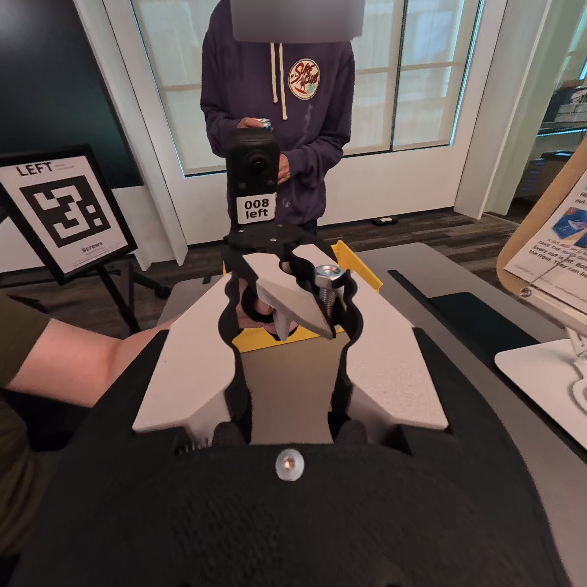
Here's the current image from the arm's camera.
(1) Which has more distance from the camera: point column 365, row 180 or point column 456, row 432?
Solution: point column 365, row 180
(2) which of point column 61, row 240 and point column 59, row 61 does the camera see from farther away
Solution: point column 59, row 61
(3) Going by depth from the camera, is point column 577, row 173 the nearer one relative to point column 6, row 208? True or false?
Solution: true
